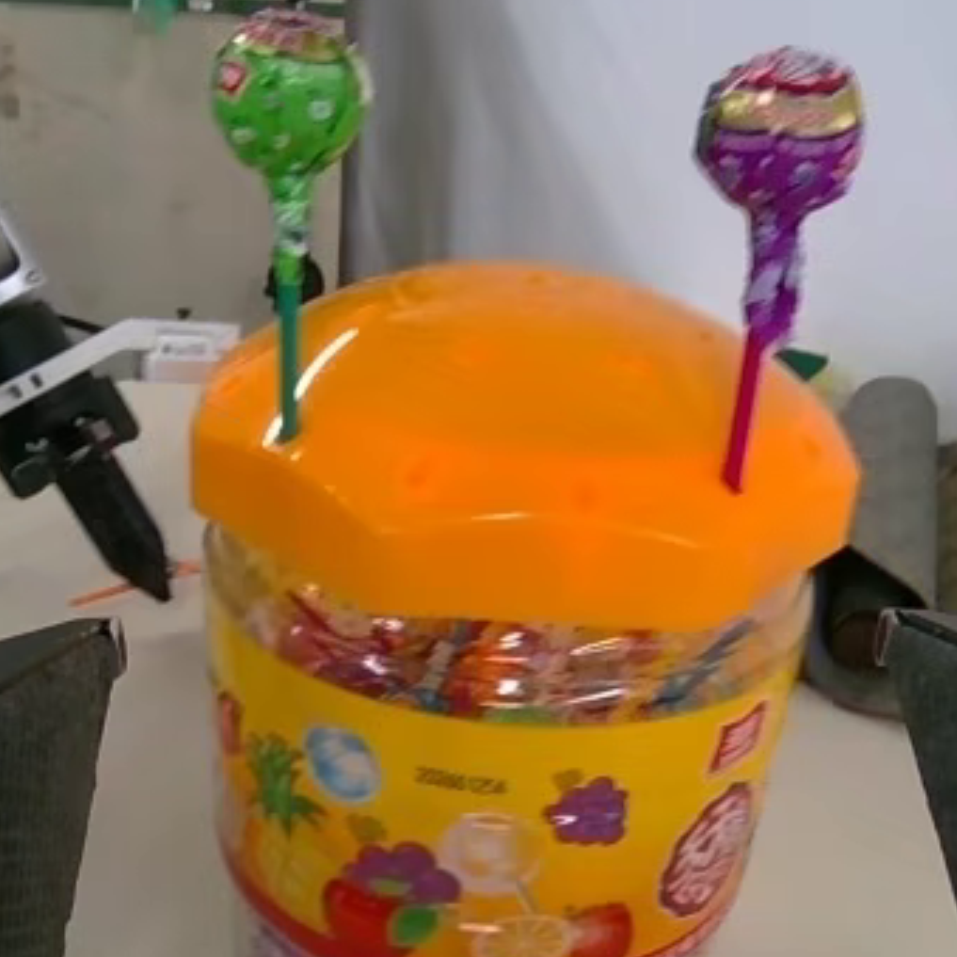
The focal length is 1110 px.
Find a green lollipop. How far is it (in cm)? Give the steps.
Location: (292, 91)
Opposite edges: (290, 9), (290, 438)
Apparent size = 438 - 9 = 429 px
Actual size: about 7.3 cm
Depth = focal length * actual size / apparent size = 1110 * 7.3 / 429 = 18.9 cm
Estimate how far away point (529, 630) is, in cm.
20.4
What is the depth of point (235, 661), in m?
0.24
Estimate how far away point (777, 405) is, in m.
0.22
